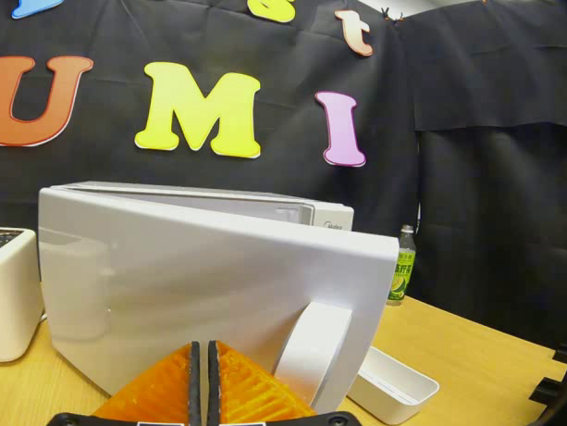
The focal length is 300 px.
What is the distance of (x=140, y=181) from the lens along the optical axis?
659 millimetres

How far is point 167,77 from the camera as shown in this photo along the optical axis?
0.679 m

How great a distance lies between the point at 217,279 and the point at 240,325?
3.0 centimetres

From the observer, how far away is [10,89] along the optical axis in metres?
0.427

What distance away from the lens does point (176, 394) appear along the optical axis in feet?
0.274

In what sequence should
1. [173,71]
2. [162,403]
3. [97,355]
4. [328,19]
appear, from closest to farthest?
[162,403] < [97,355] < [173,71] < [328,19]

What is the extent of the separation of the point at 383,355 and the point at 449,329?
0.981 feet

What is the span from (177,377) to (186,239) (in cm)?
8.1

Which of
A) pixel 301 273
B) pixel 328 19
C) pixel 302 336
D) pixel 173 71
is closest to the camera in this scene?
pixel 302 336

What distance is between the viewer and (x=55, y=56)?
1.612ft

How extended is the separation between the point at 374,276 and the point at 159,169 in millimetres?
678

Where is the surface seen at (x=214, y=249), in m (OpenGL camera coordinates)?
(-0.034, -0.021, -0.144)

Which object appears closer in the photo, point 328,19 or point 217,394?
point 217,394

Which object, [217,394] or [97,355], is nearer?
[217,394]

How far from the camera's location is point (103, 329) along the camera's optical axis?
182 mm

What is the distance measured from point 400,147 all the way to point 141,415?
119.2cm

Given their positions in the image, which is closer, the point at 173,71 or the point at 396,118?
the point at 173,71

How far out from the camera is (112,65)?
58.9cm

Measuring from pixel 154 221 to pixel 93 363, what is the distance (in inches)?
7.34

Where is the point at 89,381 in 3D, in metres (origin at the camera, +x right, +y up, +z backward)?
(-0.196, -0.213, -0.221)

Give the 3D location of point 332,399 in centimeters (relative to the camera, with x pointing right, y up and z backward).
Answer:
(3.4, -11.1, -12.9)

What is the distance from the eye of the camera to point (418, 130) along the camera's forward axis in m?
1.121

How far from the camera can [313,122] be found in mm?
883
